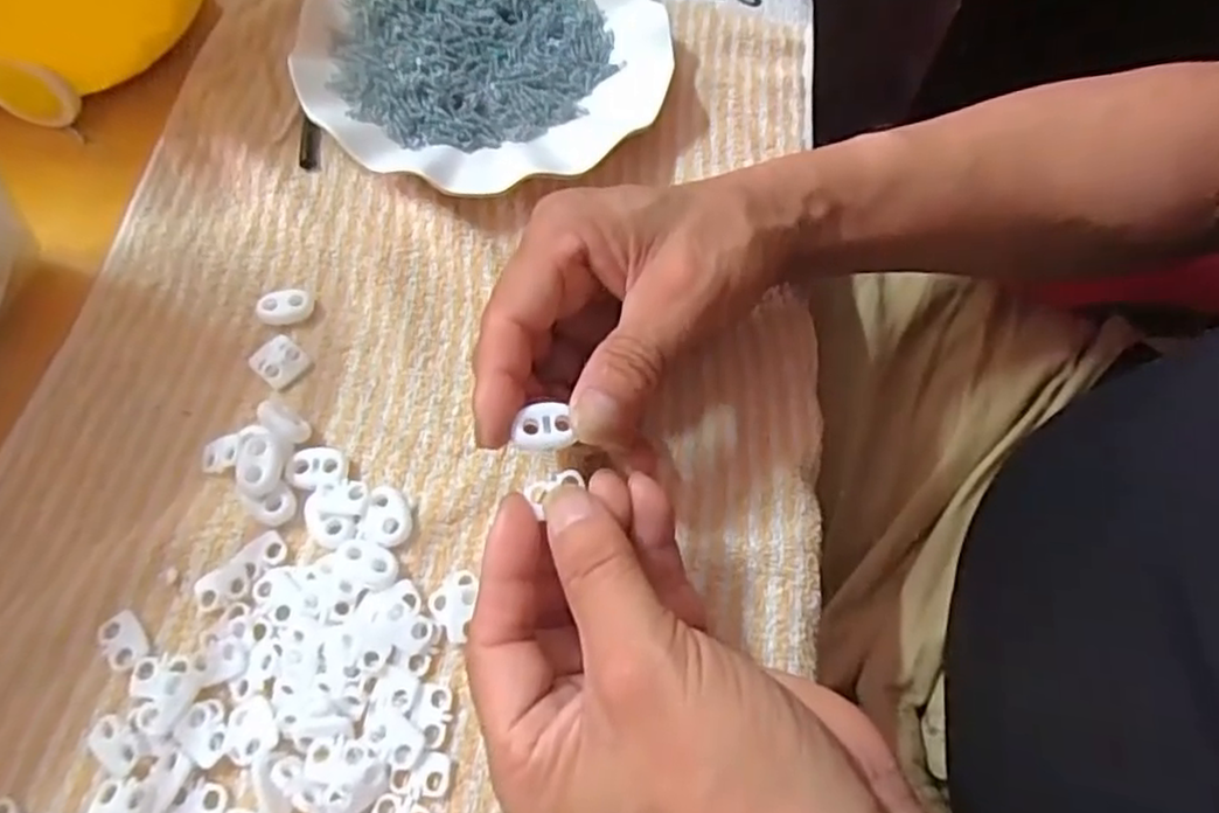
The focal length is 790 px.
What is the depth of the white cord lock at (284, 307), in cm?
32.9
